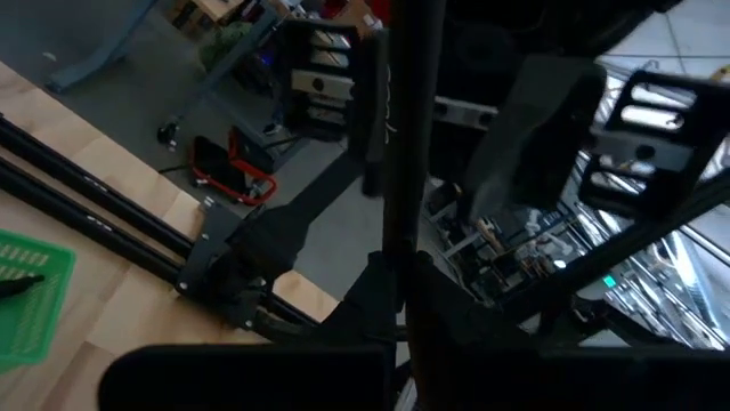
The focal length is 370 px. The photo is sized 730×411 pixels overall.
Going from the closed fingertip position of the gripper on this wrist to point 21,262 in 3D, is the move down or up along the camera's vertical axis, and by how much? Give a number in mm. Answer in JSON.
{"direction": "down", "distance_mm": 30}

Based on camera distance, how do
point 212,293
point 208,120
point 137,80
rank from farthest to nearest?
point 208,120 → point 137,80 → point 212,293

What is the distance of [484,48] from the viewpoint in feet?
0.544

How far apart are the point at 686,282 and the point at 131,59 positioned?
6.451m

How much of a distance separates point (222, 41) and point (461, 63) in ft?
9.340

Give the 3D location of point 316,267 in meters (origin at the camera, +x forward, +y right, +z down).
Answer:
(2.586, -0.355, 0.410)

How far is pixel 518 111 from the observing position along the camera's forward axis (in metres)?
0.138

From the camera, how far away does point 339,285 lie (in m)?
2.671

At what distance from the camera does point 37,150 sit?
0.435 metres

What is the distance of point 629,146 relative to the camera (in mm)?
153

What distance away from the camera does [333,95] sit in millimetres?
188

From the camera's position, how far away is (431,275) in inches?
3.41

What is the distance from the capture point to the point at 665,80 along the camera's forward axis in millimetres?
141

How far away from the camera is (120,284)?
0.436 metres

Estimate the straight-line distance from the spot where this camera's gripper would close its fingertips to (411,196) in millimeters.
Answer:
28

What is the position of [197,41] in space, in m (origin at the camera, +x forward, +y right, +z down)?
(3.267, -1.510, -1.490)

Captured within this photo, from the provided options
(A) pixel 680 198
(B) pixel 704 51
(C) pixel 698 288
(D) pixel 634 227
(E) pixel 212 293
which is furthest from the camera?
(C) pixel 698 288

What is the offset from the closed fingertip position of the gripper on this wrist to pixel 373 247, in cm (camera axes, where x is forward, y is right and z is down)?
(350.5, 5.1, 35.3)

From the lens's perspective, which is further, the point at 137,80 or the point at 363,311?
the point at 137,80

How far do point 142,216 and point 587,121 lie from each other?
0.532m

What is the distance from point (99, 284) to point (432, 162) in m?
0.423

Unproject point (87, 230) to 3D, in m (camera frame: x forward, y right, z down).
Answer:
(0.437, -0.334, 0.025)

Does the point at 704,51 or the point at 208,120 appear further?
the point at 704,51

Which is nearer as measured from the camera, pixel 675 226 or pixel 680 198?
pixel 680 198

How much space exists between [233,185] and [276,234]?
5.923 feet

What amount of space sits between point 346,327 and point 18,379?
0.406 meters

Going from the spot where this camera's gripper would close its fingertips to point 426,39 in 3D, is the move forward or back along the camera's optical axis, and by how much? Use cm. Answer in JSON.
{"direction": "back", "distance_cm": 3.9}
